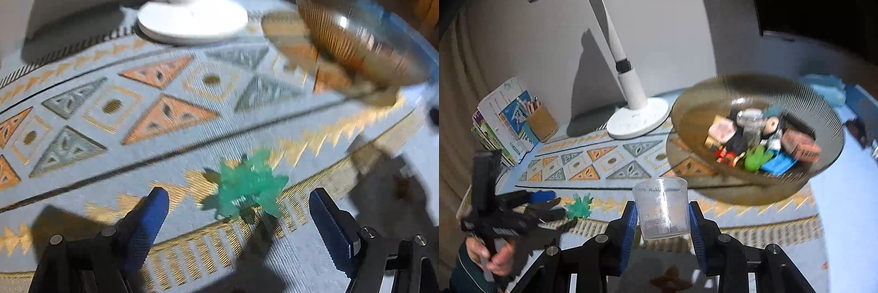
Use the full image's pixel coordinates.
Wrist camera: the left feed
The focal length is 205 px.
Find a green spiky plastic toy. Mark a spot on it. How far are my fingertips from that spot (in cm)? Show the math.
Where the fingertips would meet: pixel (236, 187), depth ≈ 13.1 cm
Green spiky plastic toy: pixel (249, 188), depth ≈ 14.1 cm
Ahead = object depth - fingertip depth = 14.1 - 13.1 = 1.0 cm
Right of the fingertips ≈ 0.9 cm
Down from the fingertips ≈ 0.4 cm
Straight-line distance = √(ahead² + right² + down²) = √(1.0² + 0.9² + 0.4²) = 1.4 cm
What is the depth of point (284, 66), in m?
0.23
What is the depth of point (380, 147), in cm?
18.9
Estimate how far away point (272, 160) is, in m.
0.16
